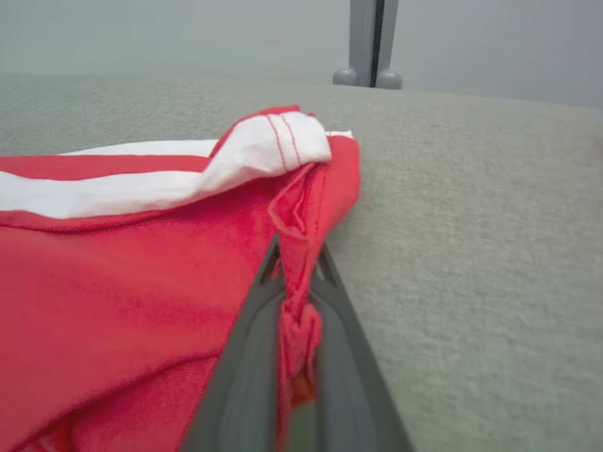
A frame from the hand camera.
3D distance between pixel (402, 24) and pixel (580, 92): 26.0 cm
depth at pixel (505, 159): 15.6 cm
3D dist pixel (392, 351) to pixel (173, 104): 21.0 cm
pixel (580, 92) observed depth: 40.0 cm
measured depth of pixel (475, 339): 9.9 cm
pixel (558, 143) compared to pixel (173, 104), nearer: pixel (558, 143)
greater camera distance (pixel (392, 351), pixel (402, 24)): pixel (402, 24)
